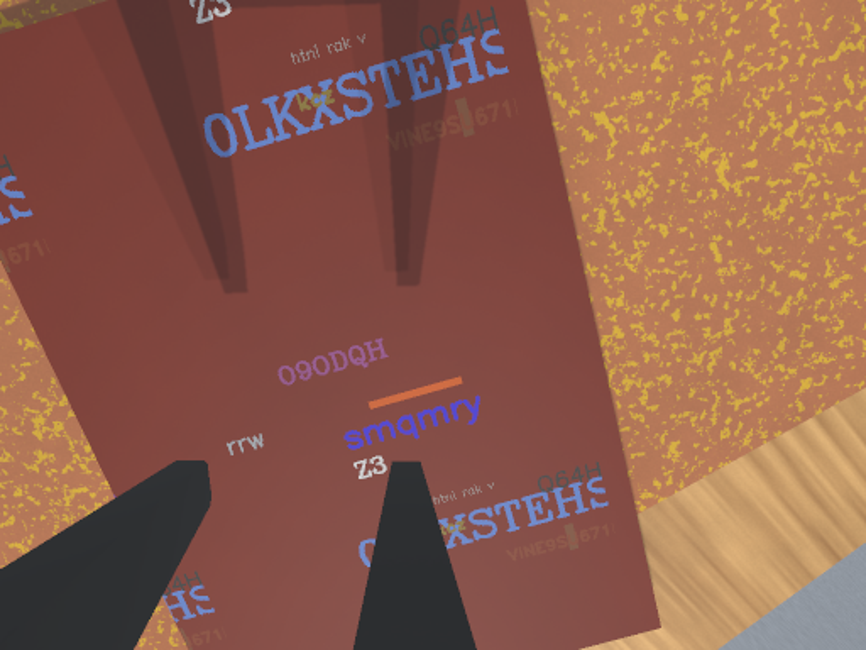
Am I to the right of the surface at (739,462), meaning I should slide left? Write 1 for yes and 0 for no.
0
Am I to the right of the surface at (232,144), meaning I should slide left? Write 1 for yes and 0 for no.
1
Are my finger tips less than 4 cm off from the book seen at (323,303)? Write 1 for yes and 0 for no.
0
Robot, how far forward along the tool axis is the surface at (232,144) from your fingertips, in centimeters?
roughly 4.4 cm
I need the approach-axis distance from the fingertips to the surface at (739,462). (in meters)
roughly 0.056 m
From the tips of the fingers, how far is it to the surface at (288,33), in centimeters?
roughly 11.0 cm
